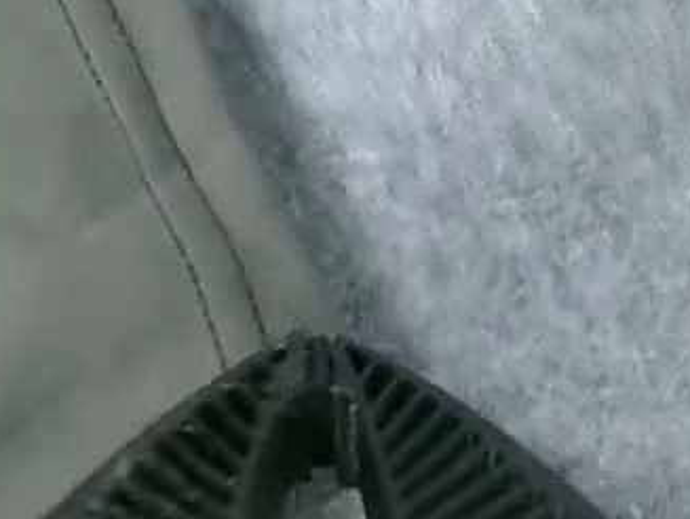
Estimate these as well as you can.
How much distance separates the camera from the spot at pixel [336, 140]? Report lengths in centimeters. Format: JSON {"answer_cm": 16.7}
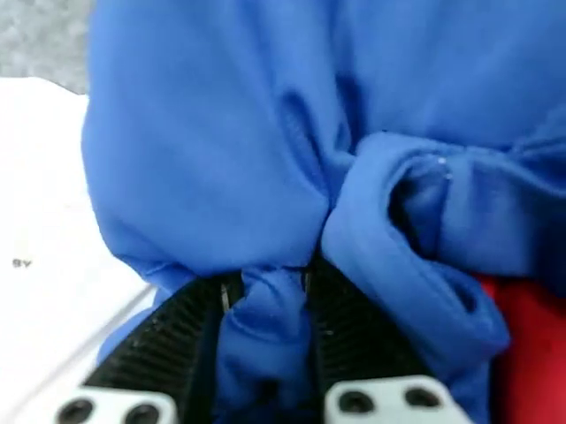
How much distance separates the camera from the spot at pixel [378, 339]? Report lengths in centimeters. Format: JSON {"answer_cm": 8.9}
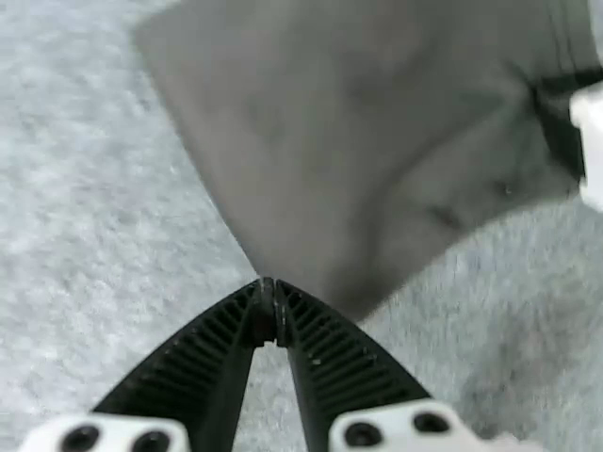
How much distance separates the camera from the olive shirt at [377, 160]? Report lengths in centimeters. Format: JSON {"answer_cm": 20.9}
